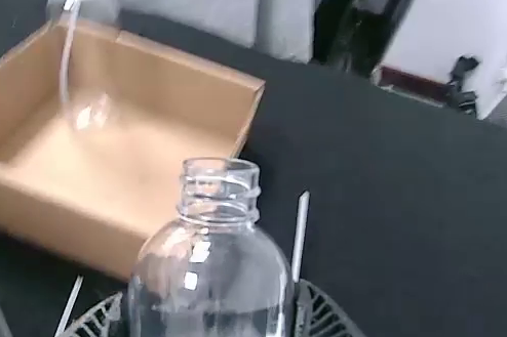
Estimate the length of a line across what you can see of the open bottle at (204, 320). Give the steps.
Actual size ≈ 4.1 cm
Edges: (128, 314), (285, 327)
Apparent size = √((285 - 128)² + (327 - 314)²) = 158 px
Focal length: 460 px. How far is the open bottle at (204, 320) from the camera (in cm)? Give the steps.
Depth = focal length · actual size / apparent size = 460 · 4.1 / 158 = 11.9 cm
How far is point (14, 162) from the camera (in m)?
0.296
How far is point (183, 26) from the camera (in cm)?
41.8
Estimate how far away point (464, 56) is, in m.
1.412
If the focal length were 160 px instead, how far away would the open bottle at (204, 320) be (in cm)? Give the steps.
Depth = focal length · actual size / apparent size = 160 · 4.1 / 158 = 4.2 cm
